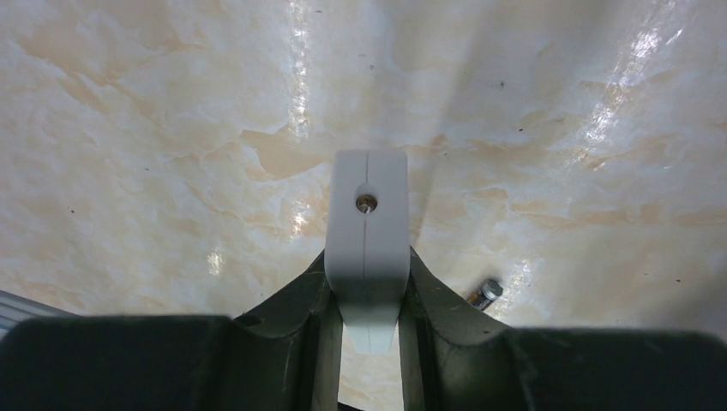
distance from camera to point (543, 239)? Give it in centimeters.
Roughly 17.6 cm.
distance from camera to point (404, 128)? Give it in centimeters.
Roughly 16.2 cm.
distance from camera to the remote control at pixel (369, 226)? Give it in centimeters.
Roughly 9.0 cm.
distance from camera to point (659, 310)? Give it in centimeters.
Roughly 18.3 cm.
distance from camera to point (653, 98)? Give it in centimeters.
Roughly 13.1 cm.
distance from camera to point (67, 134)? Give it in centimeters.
Roughly 21.6 cm.
